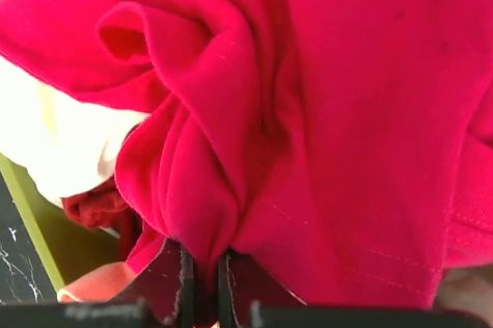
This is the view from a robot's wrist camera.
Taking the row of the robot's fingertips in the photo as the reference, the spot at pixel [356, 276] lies below it.
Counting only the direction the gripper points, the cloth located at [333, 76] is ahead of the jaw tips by 0.017 metres.
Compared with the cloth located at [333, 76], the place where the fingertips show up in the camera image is lower.
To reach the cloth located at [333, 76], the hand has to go right.
